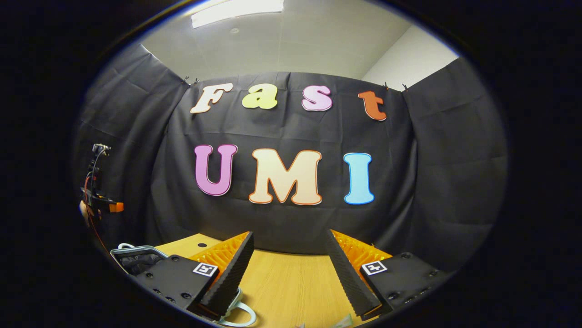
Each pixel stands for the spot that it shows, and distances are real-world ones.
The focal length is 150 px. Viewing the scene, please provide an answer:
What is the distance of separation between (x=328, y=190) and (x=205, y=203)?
67.9 centimetres

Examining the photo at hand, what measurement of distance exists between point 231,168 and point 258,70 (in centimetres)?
208.9

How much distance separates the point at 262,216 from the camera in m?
0.685

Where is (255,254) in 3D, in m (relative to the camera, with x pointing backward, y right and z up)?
(-0.623, -0.187, -0.516)

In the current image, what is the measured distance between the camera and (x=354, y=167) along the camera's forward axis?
0.740m

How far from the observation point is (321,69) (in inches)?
67.62

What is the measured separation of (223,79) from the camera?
0.848 metres

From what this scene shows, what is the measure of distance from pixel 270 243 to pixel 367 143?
844 millimetres

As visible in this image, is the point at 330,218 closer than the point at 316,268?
No

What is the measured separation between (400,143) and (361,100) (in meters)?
0.420

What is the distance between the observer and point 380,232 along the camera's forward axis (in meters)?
0.683

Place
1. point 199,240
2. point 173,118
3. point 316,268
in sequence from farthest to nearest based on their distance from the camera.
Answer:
point 173,118 → point 199,240 → point 316,268

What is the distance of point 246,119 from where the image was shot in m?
0.776

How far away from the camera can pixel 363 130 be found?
77.7cm

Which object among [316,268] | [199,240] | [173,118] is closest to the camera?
[316,268]

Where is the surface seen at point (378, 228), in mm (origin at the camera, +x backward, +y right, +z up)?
(-685, 526, -407)

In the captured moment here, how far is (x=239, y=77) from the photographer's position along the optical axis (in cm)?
85.4

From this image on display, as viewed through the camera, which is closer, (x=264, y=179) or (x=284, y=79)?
(x=264, y=179)

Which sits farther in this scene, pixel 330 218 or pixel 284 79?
pixel 284 79

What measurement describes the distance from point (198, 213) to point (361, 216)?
3.024ft

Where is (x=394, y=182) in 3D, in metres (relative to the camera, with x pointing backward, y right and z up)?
(-0.710, 0.626, -0.102)

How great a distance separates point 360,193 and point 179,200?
1.072m

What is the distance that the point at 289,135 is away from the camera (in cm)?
76.5
